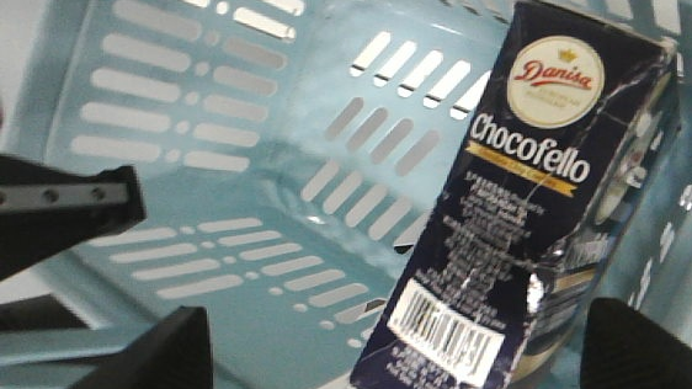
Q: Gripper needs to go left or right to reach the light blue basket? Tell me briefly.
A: Left, I think.
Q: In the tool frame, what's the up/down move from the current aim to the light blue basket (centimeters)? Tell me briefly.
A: I'd say 0.7 centimeters up.
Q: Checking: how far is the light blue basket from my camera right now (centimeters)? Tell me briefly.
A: 36.9 centimeters or so.
